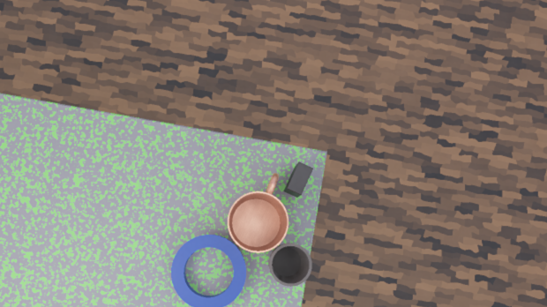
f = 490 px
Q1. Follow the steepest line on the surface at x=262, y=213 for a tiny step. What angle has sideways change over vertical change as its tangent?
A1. 90°.

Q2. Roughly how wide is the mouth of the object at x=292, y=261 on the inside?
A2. 54 mm.

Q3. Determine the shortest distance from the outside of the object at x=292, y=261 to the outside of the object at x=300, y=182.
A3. 72 mm.

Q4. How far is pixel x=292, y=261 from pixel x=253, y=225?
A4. 83 mm.

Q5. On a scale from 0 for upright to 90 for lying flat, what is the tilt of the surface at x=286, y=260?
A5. 90°.

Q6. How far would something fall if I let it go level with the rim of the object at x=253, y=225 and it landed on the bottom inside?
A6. 92 mm.

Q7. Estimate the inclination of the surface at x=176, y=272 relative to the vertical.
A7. 90°.

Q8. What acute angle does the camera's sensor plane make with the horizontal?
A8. 10°.

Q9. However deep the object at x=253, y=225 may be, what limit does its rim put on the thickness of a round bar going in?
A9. 81 mm.

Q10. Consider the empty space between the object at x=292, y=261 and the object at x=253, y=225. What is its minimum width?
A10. 4 mm.

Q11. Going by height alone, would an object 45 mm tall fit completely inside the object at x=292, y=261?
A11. Yes.

